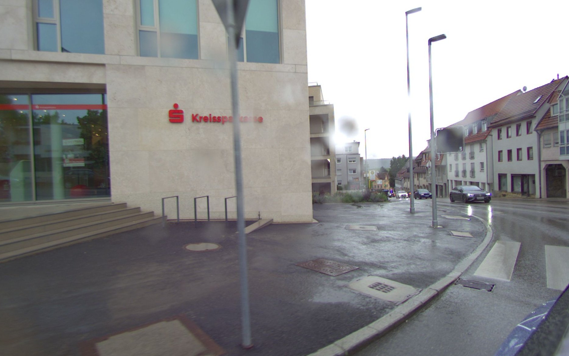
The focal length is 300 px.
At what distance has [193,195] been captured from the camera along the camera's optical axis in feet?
31.6

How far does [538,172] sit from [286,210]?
34602 mm

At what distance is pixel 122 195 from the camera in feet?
29.9

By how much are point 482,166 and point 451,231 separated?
42.4 metres

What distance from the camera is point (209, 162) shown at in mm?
9742

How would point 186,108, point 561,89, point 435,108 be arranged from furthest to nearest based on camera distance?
point 561,89 > point 435,108 > point 186,108

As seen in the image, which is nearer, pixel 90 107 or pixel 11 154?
pixel 90 107

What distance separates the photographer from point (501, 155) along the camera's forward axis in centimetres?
3883

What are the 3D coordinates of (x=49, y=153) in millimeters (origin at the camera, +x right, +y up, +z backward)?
(-29163, 2949, -37544)

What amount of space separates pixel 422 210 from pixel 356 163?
61.5 m

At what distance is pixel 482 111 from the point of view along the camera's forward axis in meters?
49.9

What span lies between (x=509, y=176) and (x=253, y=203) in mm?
39261

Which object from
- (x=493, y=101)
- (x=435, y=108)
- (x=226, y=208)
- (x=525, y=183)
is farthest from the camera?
(x=493, y=101)

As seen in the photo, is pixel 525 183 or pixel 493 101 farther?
pixel 493 101

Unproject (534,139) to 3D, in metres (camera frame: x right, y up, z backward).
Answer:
(26.79, 4.04, -32.53)

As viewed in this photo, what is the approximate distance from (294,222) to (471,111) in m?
59.1

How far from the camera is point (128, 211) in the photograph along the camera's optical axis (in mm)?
8653

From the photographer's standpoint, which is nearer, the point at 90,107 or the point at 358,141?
the point at 90,107

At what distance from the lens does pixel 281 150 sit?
33.9 feet

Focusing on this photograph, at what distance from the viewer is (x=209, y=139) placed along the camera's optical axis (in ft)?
32.0

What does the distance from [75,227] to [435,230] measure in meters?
9.48

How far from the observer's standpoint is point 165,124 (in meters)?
9.40

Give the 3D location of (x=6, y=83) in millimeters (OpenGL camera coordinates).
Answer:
(-8113, 2655, -8799)
